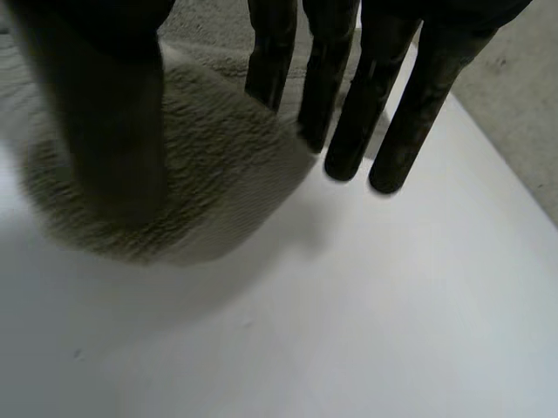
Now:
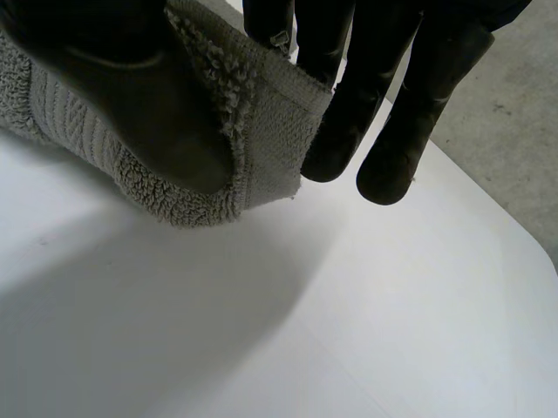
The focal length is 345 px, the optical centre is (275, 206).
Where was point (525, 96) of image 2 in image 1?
out of view
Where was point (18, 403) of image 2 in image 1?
out of view
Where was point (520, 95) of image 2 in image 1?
out of view
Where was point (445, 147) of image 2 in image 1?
[536, 192]
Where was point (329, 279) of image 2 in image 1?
[389, 393]
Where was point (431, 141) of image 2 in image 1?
[519, 183]
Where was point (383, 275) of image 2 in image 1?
[450, 384]
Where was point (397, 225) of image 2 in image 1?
[472, 308]
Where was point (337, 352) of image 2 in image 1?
out of view
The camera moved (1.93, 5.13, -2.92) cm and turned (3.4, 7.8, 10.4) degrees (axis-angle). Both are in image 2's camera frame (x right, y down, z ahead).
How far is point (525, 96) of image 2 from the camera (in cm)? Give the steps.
In image 1: out of view, so can't triangulate
Depth by eye ≈ 53.1 cm
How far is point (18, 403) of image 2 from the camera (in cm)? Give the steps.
In image 1: out of view, so can't triangulate
Depth by eye ≈ 9.6 cm
